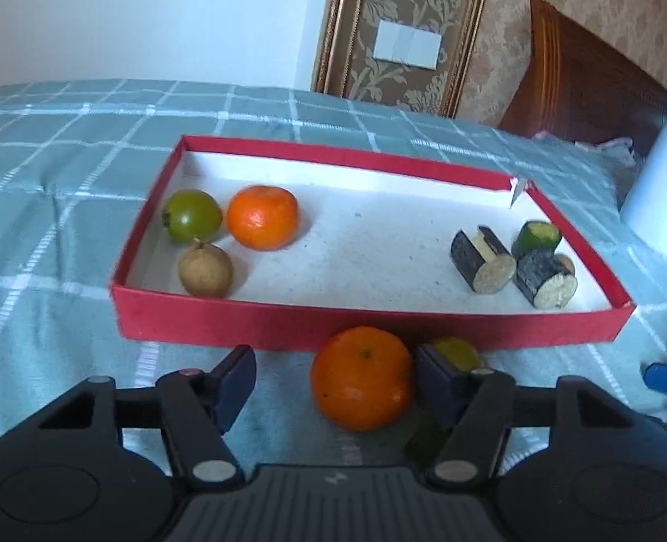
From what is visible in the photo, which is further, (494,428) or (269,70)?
(269,70)

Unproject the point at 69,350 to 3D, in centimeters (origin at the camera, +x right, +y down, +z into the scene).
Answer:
(-12.4, 3.9, 16.3)

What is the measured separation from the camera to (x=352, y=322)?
0.592 ft

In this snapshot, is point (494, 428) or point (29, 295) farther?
point (29, 295)

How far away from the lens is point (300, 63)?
82.0cm

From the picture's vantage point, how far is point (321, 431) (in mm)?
165

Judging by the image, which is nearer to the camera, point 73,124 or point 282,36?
point 73,124

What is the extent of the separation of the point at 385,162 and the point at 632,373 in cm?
26.0

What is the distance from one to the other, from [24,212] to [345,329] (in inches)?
9.65

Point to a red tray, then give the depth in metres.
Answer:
[369,318], 0.180 metres

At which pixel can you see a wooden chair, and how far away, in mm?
(585,69), 1028 mm

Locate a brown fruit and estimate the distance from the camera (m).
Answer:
[204,269], 0.195 m

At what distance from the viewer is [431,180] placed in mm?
354

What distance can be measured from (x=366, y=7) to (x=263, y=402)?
83.1cm

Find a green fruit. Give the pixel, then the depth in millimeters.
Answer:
(192, 215), 226 millimeters

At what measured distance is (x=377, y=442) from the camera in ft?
0.538

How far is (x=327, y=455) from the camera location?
155mm

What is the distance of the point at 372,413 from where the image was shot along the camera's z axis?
0.153 meters

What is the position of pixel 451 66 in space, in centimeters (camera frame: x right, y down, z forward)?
(29.3, -50.5, 90.2)

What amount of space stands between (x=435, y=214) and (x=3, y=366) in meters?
0.322

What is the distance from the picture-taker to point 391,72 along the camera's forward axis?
0.851 m
